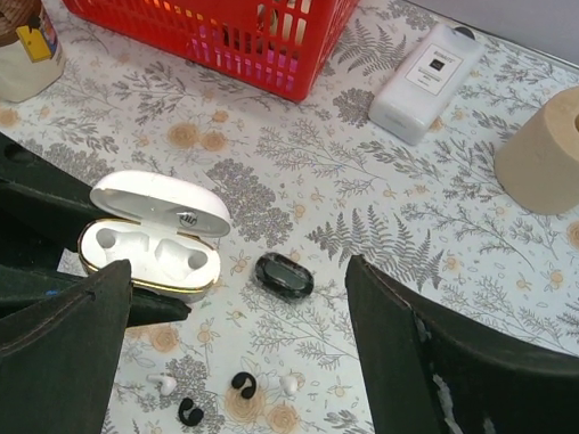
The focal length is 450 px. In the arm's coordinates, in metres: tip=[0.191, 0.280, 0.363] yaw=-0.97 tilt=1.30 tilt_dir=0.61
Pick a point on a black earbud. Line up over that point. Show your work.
Black earbud: pixel (244, 376)
Where the gripper would land: (254, 369)
Error right in the image: about -0.011 m
Error up in the image: about -0.007 m
Image right, in the arm's axes = (cos(yaw), sin(yaw)) = (cos(-0.97), sin(-0.97)) = (0.565, -0.825)
Image up, in the arm's axes = (-sin(yaw), cos(yaw)) = (0.825, 0.565)
Move = error right * image right + error up * image up = -0.011 * (0.565, -0.825) + (-0.007) * (0.825, 0.565) = (-0.012, 0.005) m
New position = tip + move = (0.191, 0.280) + (-0.012, 0.005) = (0.179, 0.285) m
Distance to move = sqrt((-0.012)^2 + 0.005^2) = 0.013 m
Lined up before the move (within 0.02 m)? 0.013 < 0.02, so yes
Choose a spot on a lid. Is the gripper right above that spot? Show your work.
Lid: pixel (145, 197)
Where the gripper would land: (254, 369)
Error right in the image: about -0.034 m
Error up in the image: about 0.027 m
Image right, in the arm's axes = (cos(yaw), sin(yaw)) = (cos(-0.97), sin(-0.97)) = (0.565, -0.825)
Image up, in the arm's axes = (-sin(yaw), cos(yaw)) = (0.825, 0.565)
Move = error right * image right + error up * image up = -0.034 * (0.565, -0.825) + 0.027 * (0.825, 0.565) = (0.003, 0.043) m
New position = tip + move = (0.191, 0.280) + (0.003, 0.043) = (0.194, 0.323) m
Distance to move = sqrt(0.003^2 + 0.043^2) = 0.043 m
Lined up (within 0.02 m)? 0.043 >= 0.02, so no
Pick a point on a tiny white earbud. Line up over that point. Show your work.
Tiny white earbud: pixel (168, 382)
Where the gripper would land: (254, 369)
Error right in the image: about -0.087 m
Error up in the image: about -0.013 m
Image right, in the arm's axes = (cos(yaw), sin(yaw)) = (cos(-0.97), sin(-0.97)) = (0.565, -0.825)
Image up, in the arm's axes = (-sin(yaw), cos(yaw)) = (0.825, 0.565)
Move = error right * image right + error up * image up = -0.087 * (0.565, -0.825) + (-0.013) * (0.825, 0.565) = (-0.060, 0.064) m
New position = tip + move = (0.191, 0.280) + (-0.060, 0.064) = (0.131, 0.344) m
Distance to move = sqrt((-0.060)^2 + 0.064^2) = 0.088 m
Lined up before the move (within 0.02 m)? 0.088 >= 0.02, so no
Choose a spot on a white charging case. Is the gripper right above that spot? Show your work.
White charging case: pixel (163, 213)
Where the gripper would land: (254, 369)
Error right in the image: about -0.029 m
Error up in the image: about 0.025 m
Image right, in the arm's axes = (cos(yaw), sin(yaw)) = (cos(-0.97), sin(-0.97)) = (0.565, -0.825)
Image up, in the arm's axes = (-sin(yaw), cos(yaw)) = (0.825, 0.565)
Move = error right * image right + error up * image up = -0.029 * (0.565, -0.825) + 0.025 * (0.825, 0.565) = (0.004, 0.038) m
New position = tip + move = (0.191, 0.280) + (0.004, 0.038) = (0.195, 0.318) m
Distance to move = sqrt(0.004^2 + 0.038^2) = 0.038 m
Lined up (within 0.02 m)? 0.038 >= 0.02, so no
